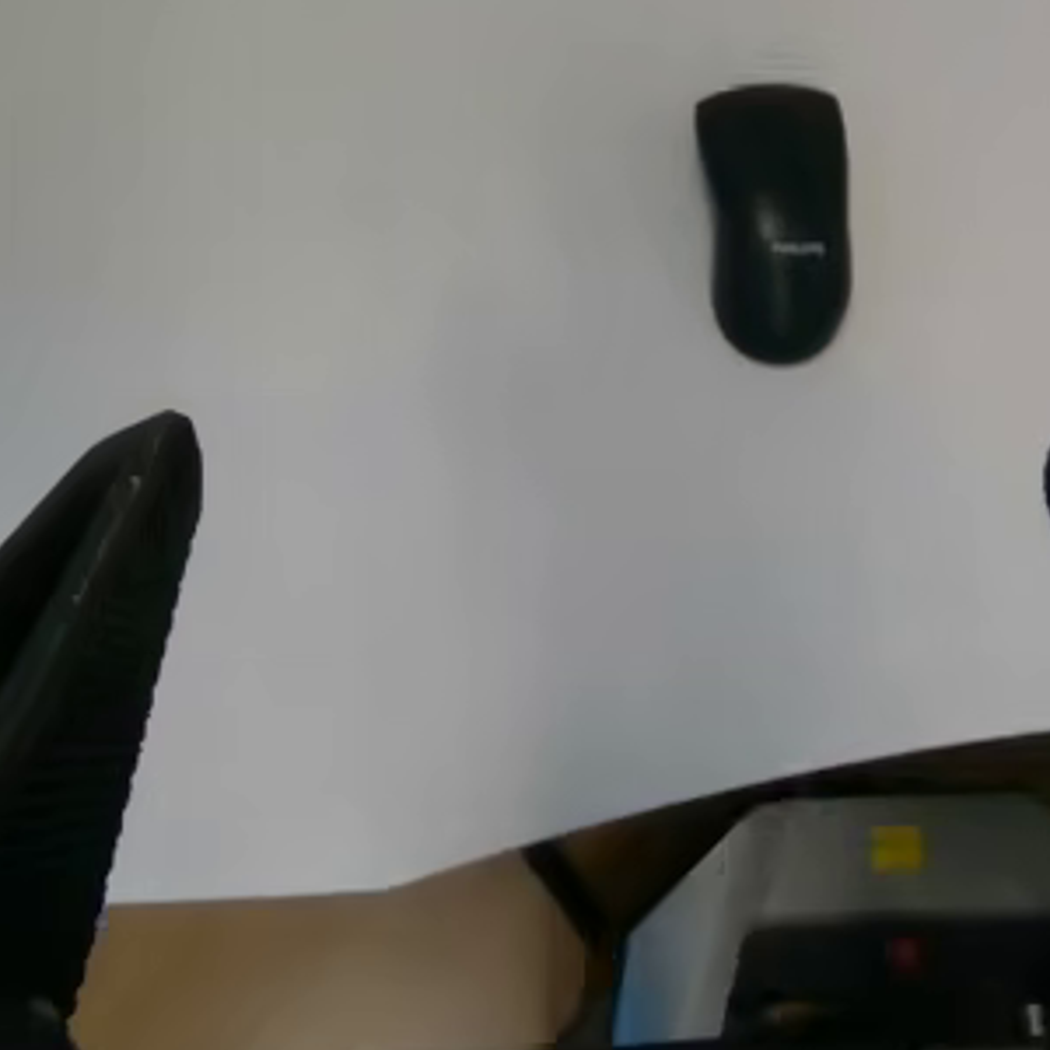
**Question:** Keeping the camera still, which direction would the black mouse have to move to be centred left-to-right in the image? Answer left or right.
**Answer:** left

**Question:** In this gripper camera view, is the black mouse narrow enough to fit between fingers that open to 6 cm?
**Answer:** yes

